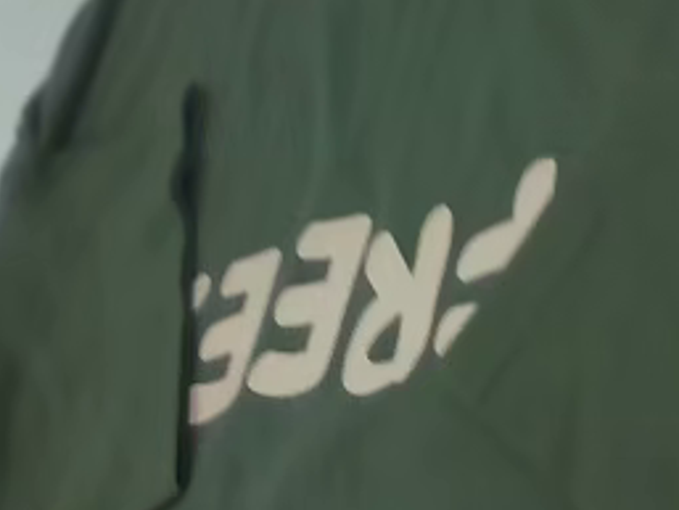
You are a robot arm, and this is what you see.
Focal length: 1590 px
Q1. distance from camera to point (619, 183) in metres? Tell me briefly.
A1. About 0.36 m.

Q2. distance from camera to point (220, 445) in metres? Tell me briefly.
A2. About 0.45 m.

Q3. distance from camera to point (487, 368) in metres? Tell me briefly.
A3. About 0.37 m.

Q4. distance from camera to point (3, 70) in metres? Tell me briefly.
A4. About 0.82 m.

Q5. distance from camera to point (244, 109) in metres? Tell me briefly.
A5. About 0.55 m.

